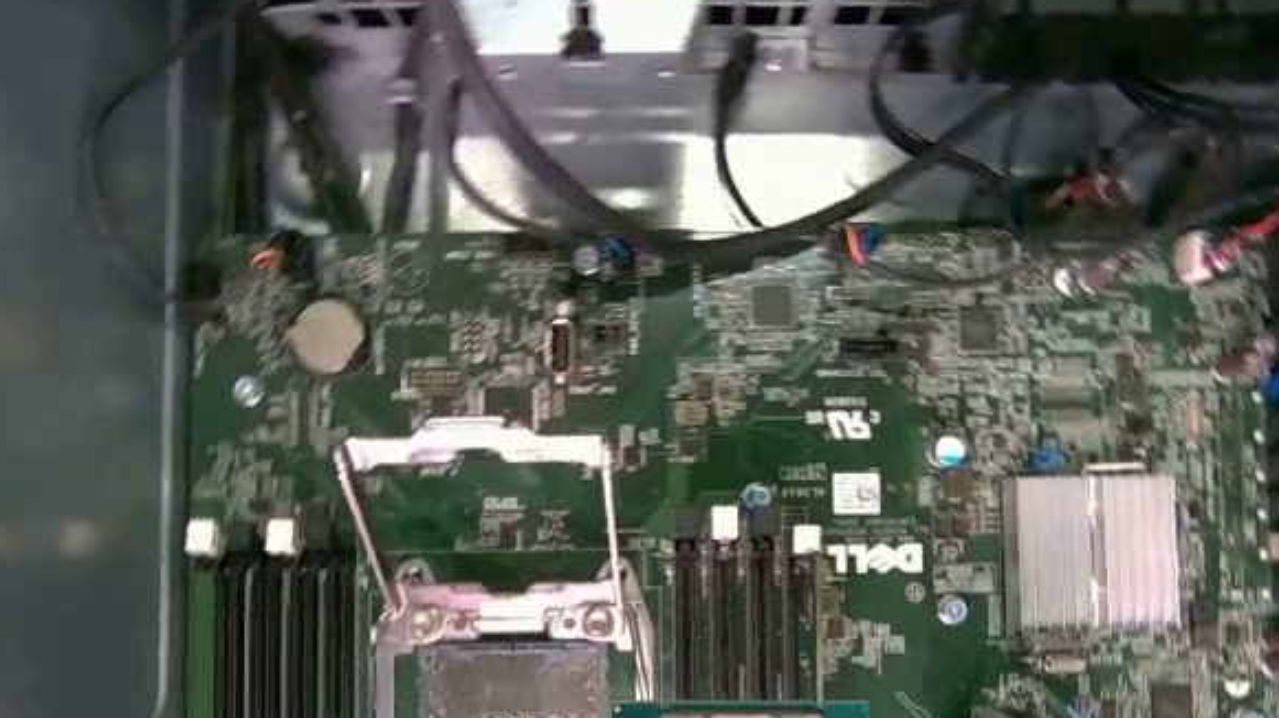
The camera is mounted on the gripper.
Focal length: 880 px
What's the camera depth reading for the finned silver heatsink?
A. 23.3 centimetres
B. 13.5 centimetres
C. 7.8 centimetres
D. 4.5 centimetres
=> A
i need the depth for the round coin battery
A. 43.3 centimetres
B. 23.8 centimetres
=> B
Find the true width of the finned silver heatsink.
A. 12.8 centimetres
B. 2.8 centimetres
C. 7.7 centimetres
D. 4.6 centimetres
=> D
How wide does the round coin battery measure?
=> 2.2 centimetres
